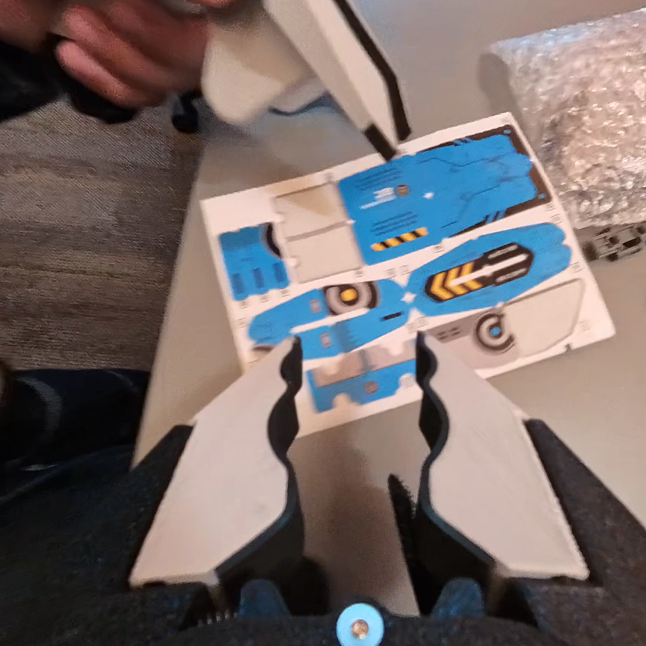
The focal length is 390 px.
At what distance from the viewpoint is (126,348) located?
36.62 inches

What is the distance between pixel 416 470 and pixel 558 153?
17.6 centimetres

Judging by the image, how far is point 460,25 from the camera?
258 millimetres

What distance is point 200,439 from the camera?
0.290 ft

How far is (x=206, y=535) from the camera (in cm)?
6.5

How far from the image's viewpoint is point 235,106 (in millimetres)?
177

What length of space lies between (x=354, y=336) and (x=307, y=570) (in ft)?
0.343

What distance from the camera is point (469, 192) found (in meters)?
0.204

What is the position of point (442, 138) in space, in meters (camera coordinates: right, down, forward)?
(0.066, -0.096, 0.221)

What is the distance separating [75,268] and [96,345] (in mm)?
202

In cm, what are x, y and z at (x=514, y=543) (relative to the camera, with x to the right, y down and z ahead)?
(3.2, 3.7, 5.8)

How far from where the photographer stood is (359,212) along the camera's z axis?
213 millimetres

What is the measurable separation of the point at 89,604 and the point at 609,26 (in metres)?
0.315

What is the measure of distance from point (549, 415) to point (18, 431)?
325 millimetres

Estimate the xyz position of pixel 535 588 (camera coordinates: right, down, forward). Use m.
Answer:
(0.032, 0.041, 0.051)

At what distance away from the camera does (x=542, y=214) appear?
191mm

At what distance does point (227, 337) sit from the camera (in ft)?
0.632
